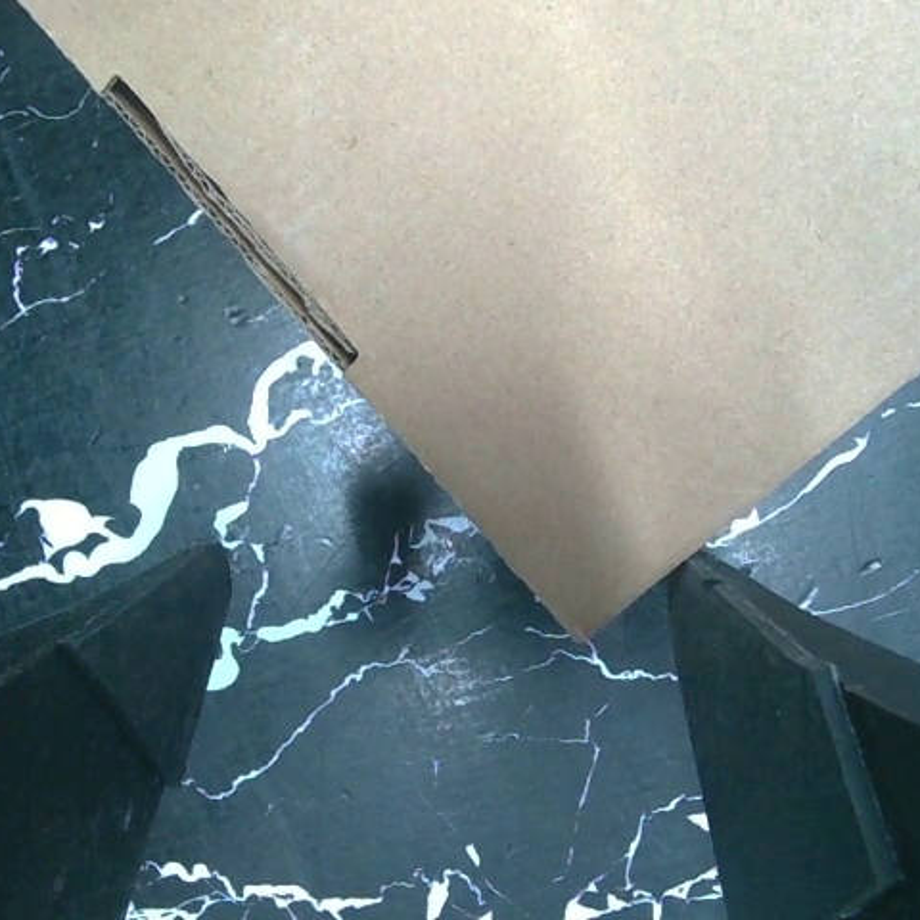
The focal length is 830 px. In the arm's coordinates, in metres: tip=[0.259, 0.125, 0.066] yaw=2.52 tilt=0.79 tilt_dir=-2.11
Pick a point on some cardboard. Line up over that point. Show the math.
Cardboard: pixel (633, 221)
Where the gripper would land: (469, 522)
Error right in the picture: about 0.032 m
Error up in the picture: about 0.057 m
Picture right, in the arm's axes = (cos(yaw), sin(yaw)) = (cos(2.52), sin(2.52)) = (-0.813, 0.582)
Picture up, in the arm's axes = (-sin(yaw), cos(yaw)) = (-0.582, -0.813)
Move = error right * picture right + error up * picture up = 0.032 * (-0.813, 0.582) + 0.057 * (-0.582, -0.813) = (-0.059, -0.028) m
Goal = tip + move = (0.259, 0.125) + (-0.059, -0.028) = (0.200, 0.097) m
Distance to move = sqrt((-0.059)^2 + (-0.028)^2) = 0.065 m
Lined up before moving (within 0.02 m)? 0.065 >= 0.02, so no
